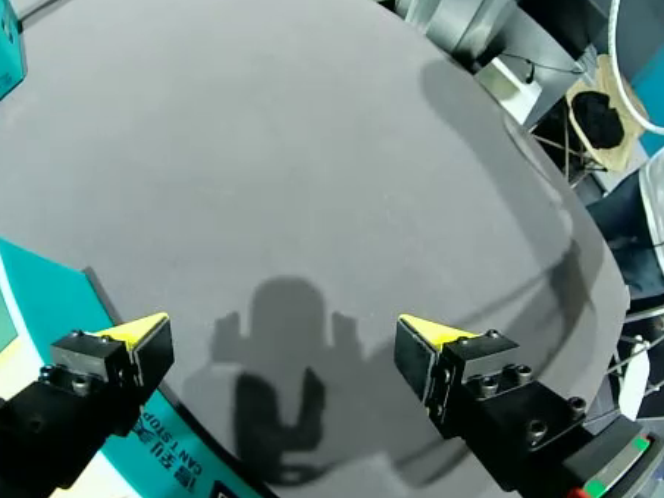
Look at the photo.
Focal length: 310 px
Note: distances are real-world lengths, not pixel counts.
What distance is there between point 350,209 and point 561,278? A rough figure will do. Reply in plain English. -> About 34 centimetres apart.
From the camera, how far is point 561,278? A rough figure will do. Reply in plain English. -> That's 37 centimetres.
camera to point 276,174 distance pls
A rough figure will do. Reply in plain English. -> It's roughly 32 centimetres from the lens.
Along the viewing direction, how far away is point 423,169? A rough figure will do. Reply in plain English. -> Roughly 36 centimetres.
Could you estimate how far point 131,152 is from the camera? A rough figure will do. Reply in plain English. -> Depth: 29 centimetres.
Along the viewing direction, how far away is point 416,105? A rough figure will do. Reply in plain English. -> I'd say 39 centimetres.
